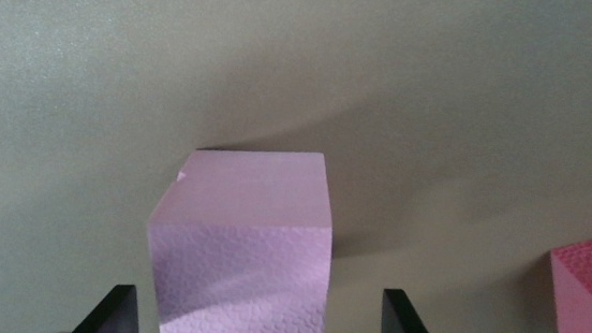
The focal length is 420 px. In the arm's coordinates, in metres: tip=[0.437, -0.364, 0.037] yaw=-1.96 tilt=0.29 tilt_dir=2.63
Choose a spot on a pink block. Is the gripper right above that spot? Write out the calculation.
Pink block: pixel (238, 232)
Spot straight below the gripper: (260, 309)
Gap right in the picture: about -0.003 m
Gap up in the picture: about 0.045 m
Picture right, in the arm's axes = (cos(yaw), sin(yaw)) = (cos(-1.96), sin(-1.96)) = (-0.379, -0.925)
Picture up, in the arm's axes = (-sin(yaw), cos(yaw)) = (0.925, -0.379)
Move = gap right * picture right + gap up * picture up = -0.003 * (-0.379, -0.925) + 0.045 * (0.925, -0.379) = (0.043, -0.014) m
New position = tip + move = (0.437, -0.364) + (0.043, -0.014) = (0.480, -0.378) m
Length of the move = sqrt(0.043^2 + (-0.014)^2) = 0.045 m
Lined up (within 0.02 m)? 0.045 >= 0.02, so no
